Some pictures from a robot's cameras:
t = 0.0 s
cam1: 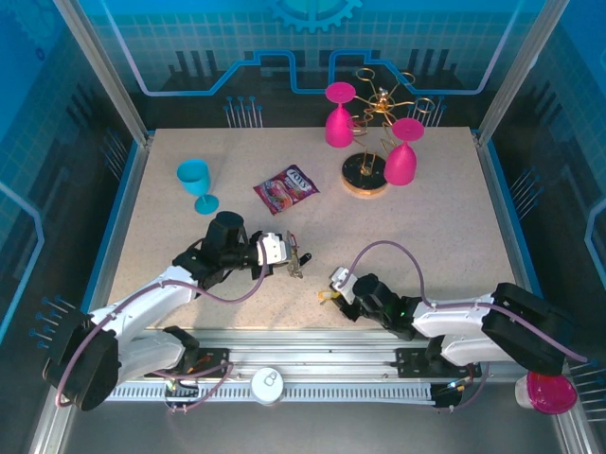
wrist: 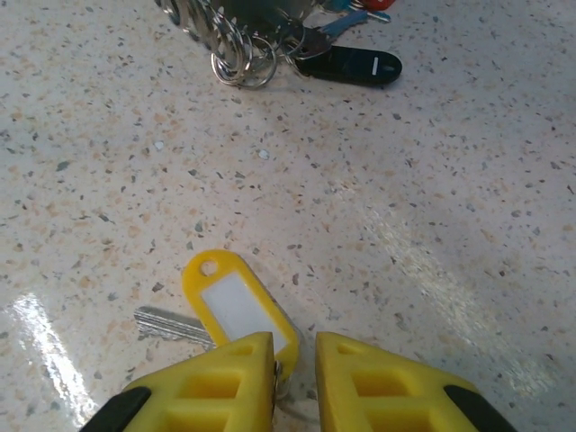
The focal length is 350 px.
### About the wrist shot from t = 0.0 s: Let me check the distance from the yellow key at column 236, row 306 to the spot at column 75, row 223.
Looks like 6.4cm.

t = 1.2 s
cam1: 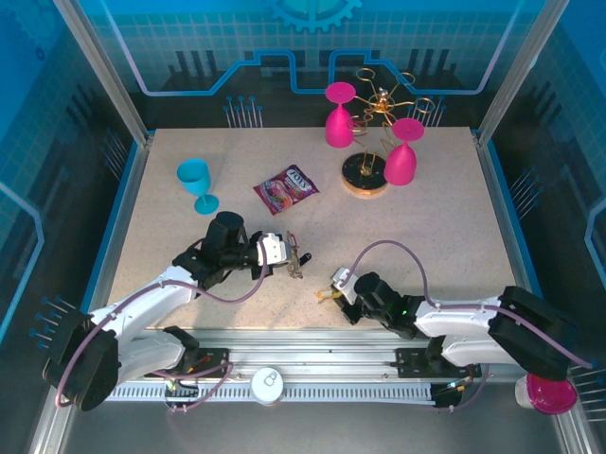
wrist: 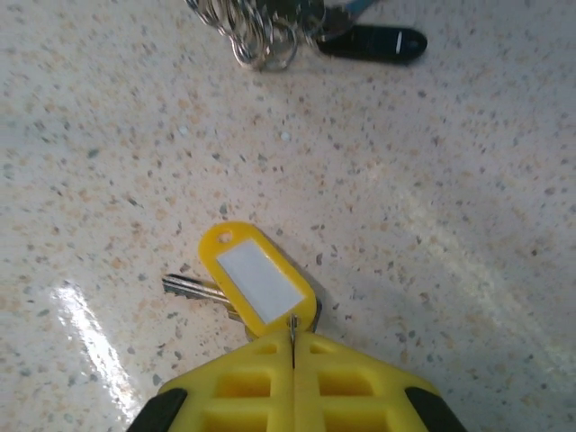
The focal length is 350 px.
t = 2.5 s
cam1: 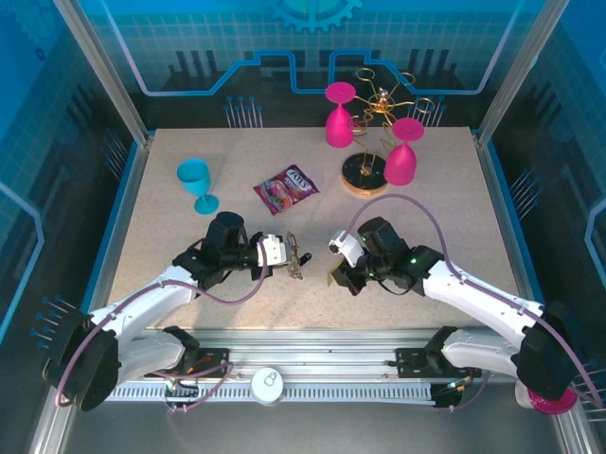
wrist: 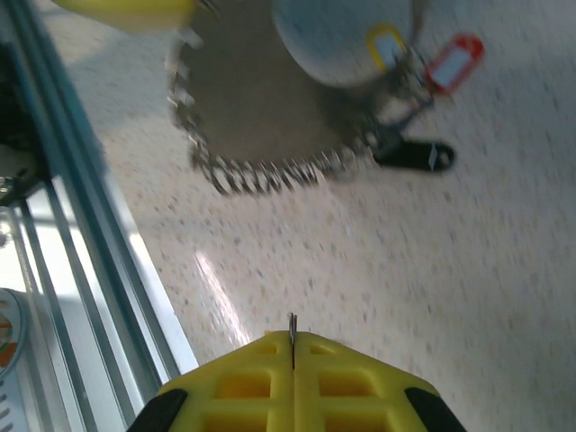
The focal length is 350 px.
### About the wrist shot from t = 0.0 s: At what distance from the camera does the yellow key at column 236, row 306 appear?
Its depth is about 11.3cm.

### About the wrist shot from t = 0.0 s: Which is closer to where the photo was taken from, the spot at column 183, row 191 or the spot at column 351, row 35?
It's the spot at column 183, row 191.

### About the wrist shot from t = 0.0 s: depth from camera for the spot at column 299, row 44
The depth is 16.3cm.

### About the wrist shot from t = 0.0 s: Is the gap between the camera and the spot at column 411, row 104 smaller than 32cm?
yes

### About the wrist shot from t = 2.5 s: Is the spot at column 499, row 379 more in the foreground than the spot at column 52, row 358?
yes

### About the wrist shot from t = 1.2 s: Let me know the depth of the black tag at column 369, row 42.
I'd say 15.6cm.

